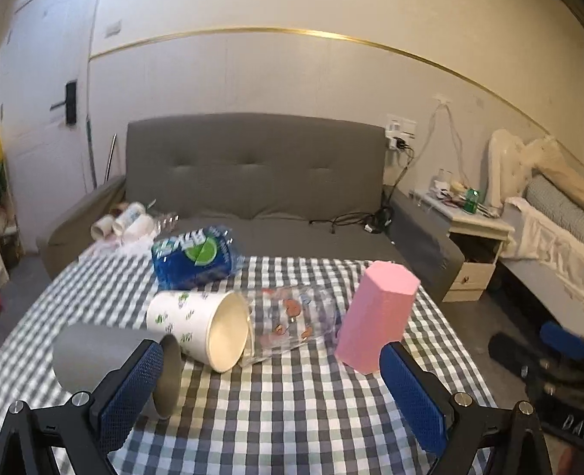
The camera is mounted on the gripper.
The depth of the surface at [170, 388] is 17 centimetres.
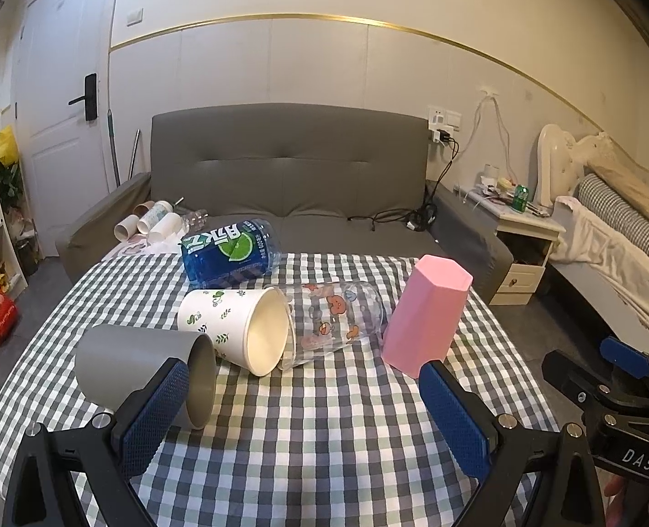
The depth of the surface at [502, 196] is 107 centimetres.
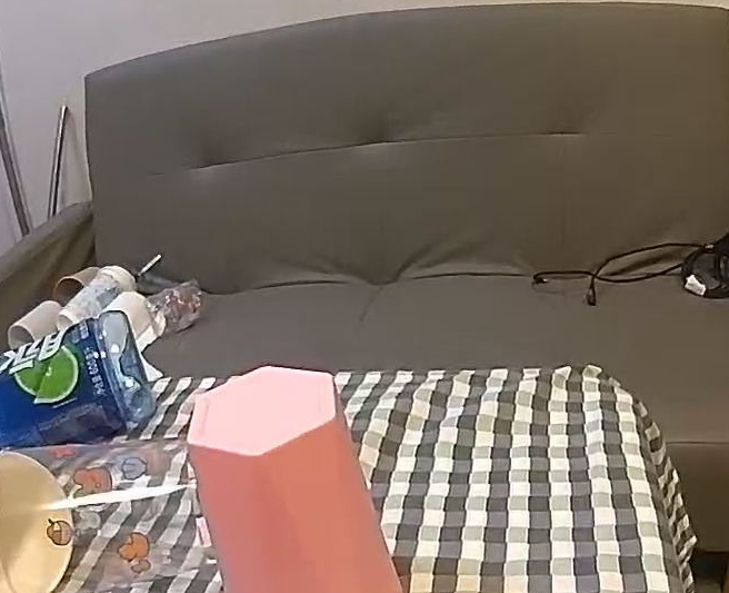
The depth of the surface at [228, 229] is 121 centimetres.
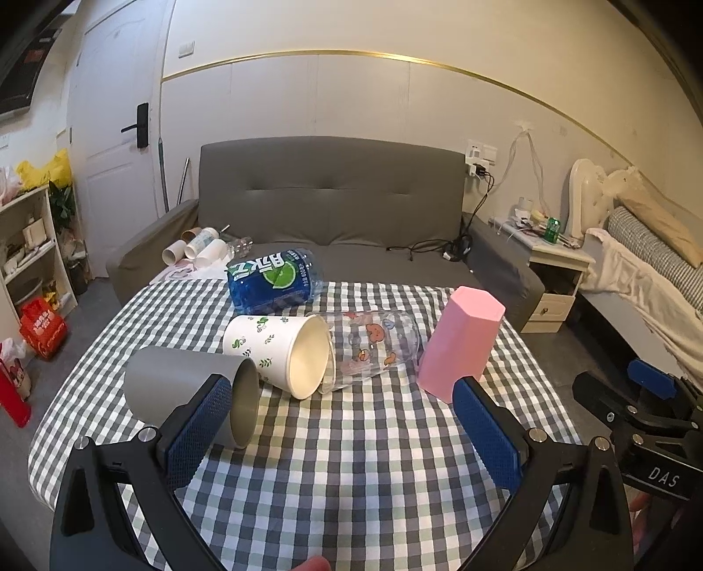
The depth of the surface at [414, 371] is 26 centimetres.
